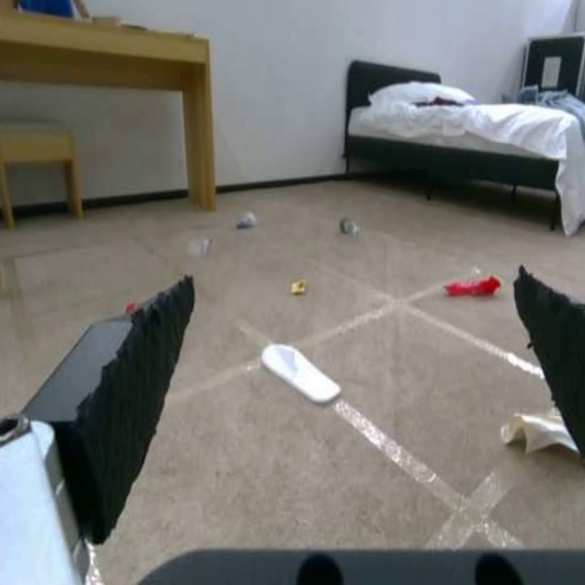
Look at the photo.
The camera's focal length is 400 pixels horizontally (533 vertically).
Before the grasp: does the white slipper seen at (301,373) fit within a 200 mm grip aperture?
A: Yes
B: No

A

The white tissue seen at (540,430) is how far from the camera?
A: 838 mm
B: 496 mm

A

